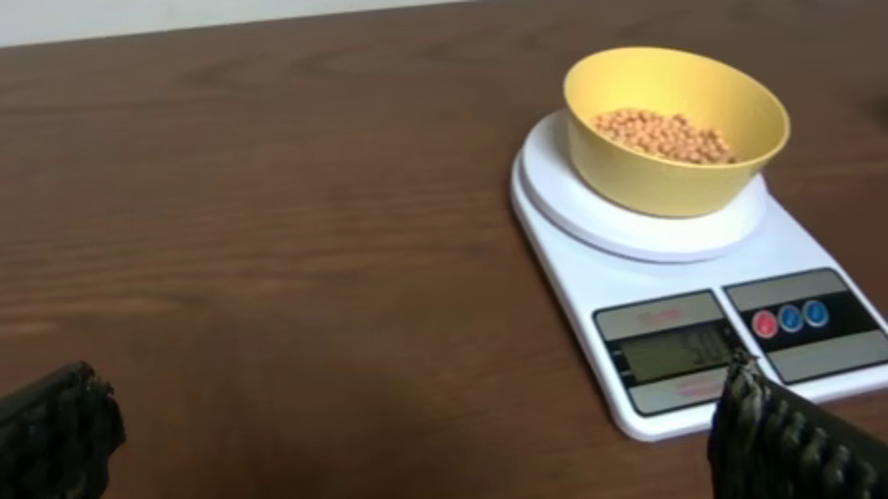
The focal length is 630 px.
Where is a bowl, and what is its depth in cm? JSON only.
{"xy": [669, 81], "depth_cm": 38.7}
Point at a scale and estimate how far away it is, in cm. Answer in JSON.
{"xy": [680, 289], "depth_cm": 31.9}
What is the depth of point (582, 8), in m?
0.639
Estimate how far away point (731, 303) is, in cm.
31.4
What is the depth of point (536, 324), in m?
0.329
